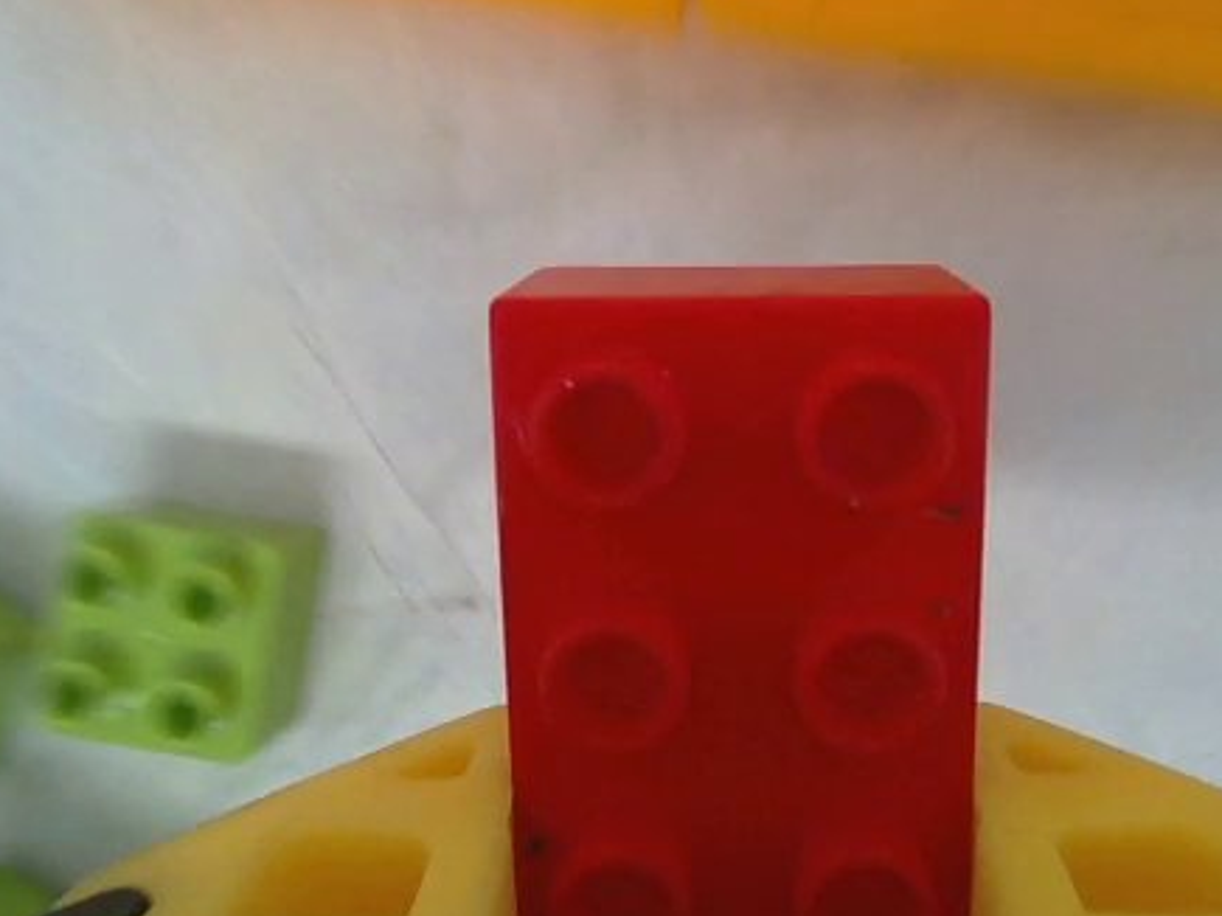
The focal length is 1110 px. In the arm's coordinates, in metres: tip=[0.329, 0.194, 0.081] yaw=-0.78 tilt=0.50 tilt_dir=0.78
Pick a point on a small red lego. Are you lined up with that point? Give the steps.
Small red lego: pixel (745, 448)
Spot straight below the gripper: (740, 768)
Offset right in the picture ≈ 0.000 m
Offset up in the picture ≈ 0.028 m
Picture right, in the arm's axes = (cos(yaw), sin(yaw)) = (cos(-0.78), sin(-0.78)) = (0.711, -0.703)
Picture up, in the arm's axes = (-sin(yaw), cos(yaw)) = (0.703, 0.711)
Move = offset right * picture right + offset up * picture up = 0.000 * (0.711, -0.703) + 0.028 * (0.703, 0.711) = (0.020, 0.020) m
New position = tip + move = (0.329, 0.194) + (0.020, 0.020) = (0.349, 0.214) m
Length of the move = sqrt(0.020^2 + 0.020^2) = 0.028 m
Lined up (within 0.02 m)? 0.028 >= 0.02, so no
